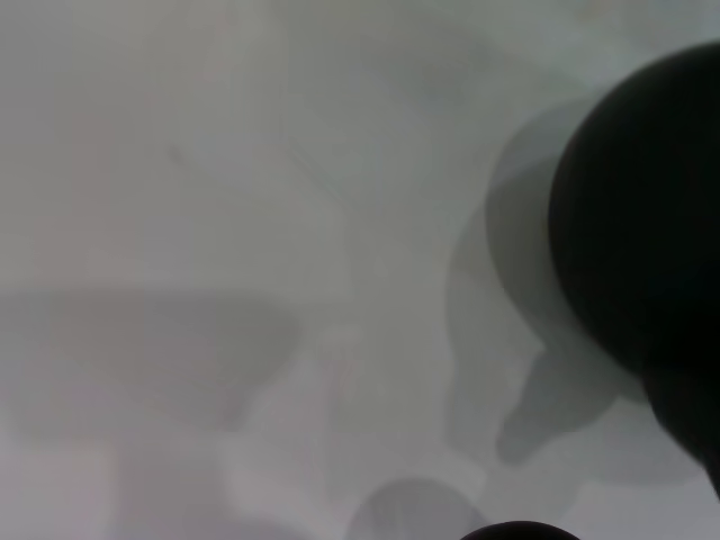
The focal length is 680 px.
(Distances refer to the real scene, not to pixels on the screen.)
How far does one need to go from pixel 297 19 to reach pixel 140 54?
72mm

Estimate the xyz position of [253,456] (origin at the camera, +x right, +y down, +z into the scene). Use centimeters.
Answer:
(-3.4, 6.3, 23.6)

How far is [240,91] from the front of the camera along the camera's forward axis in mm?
296

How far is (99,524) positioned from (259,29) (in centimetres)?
21.5

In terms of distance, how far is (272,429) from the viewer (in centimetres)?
24.0

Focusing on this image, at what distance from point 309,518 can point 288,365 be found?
5.3 cm

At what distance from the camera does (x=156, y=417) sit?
0.778 ft

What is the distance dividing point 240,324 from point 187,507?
0.213 feet

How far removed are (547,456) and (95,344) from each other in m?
0.167

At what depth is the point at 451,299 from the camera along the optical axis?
26.6cm

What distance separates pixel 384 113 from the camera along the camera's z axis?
29.4cm

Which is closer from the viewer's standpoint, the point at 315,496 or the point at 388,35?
the point at 315,496

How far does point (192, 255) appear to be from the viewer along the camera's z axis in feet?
0.854

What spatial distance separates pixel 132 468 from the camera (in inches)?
9.09

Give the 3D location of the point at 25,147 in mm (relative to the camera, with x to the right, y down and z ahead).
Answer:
(-132, -50, 279)

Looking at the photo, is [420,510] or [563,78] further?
[563,78]

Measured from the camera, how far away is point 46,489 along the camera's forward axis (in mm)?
226

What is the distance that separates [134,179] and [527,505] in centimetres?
19.3

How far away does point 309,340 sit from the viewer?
25.3 cm

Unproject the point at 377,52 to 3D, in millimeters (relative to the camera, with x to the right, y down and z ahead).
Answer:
(11, -99, 309)
